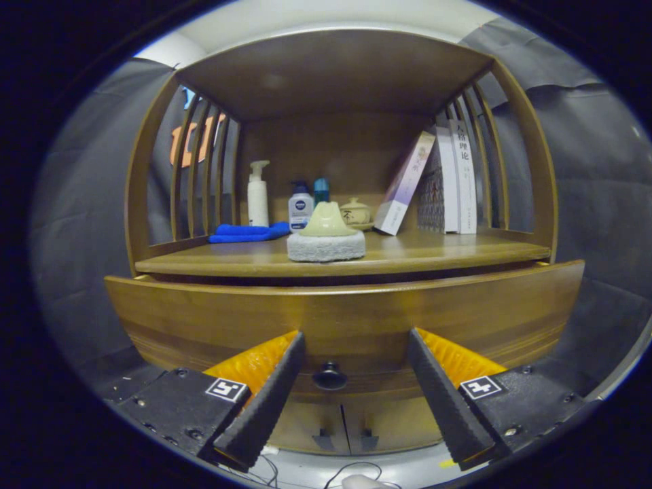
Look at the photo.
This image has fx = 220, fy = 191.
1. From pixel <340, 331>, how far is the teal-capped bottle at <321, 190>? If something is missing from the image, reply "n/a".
39 centimetres
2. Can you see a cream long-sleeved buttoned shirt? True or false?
false
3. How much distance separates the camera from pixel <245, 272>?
19 centimetres
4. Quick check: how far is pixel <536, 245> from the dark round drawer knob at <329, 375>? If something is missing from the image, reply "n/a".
29 centimetres
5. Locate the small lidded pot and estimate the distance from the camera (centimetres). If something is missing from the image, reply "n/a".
<355, 212>, 44 centimetres
